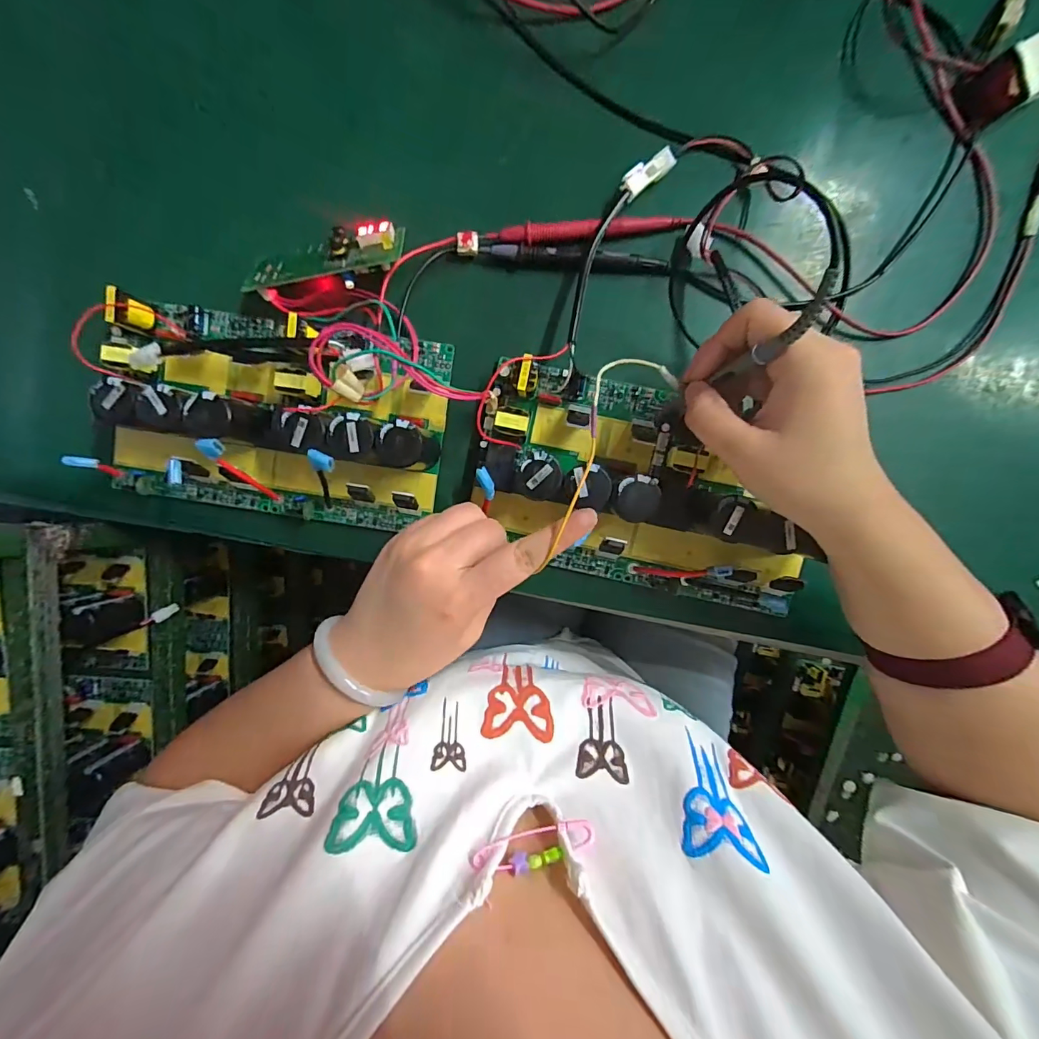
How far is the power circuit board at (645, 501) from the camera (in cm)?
29.8
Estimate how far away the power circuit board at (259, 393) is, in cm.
30.3
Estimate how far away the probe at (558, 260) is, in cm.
30.3
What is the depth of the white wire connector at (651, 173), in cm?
29.5
